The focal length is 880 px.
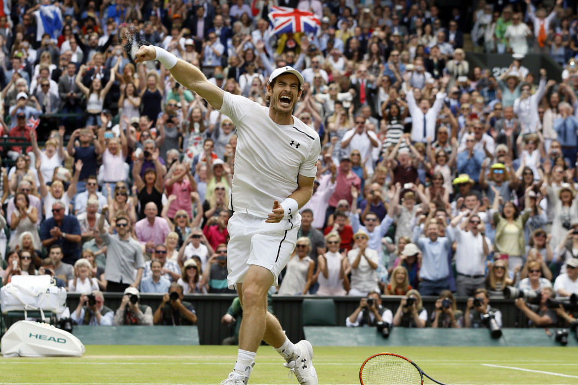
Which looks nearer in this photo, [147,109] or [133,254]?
[133,254]

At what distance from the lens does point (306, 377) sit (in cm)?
631

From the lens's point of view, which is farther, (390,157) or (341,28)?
(341,28)

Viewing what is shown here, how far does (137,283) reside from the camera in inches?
555

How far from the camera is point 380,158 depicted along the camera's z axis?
1753cm

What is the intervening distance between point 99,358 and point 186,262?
3.99 metres

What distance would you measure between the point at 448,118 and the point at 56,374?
12166 millimetres

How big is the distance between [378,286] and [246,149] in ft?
29.3

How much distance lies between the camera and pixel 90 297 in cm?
1326

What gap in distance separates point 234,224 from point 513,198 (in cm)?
1172

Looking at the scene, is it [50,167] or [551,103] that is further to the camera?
[551,103]

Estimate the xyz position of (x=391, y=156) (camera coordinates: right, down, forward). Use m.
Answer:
(1.94, -0.69, 16.75)

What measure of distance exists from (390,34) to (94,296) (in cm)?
1163

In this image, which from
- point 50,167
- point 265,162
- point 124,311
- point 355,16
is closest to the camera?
point 265,162

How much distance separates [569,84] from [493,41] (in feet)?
12.6

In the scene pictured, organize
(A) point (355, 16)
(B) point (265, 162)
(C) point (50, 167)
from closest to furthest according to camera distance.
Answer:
1. (B) point (265, 162)
2. (C) point (50, 167)
3. (A) point (355, 16)

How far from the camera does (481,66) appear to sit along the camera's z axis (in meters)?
22.8

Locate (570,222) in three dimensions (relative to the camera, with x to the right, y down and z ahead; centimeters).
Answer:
(515, 54, 1615)

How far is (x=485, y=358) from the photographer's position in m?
11.5

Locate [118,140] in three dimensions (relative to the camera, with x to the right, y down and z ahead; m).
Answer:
(-3.12, -0.95, 16.13)

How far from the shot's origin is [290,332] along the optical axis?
13927 millimetres

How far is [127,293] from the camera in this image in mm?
13206

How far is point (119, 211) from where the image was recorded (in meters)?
14.8
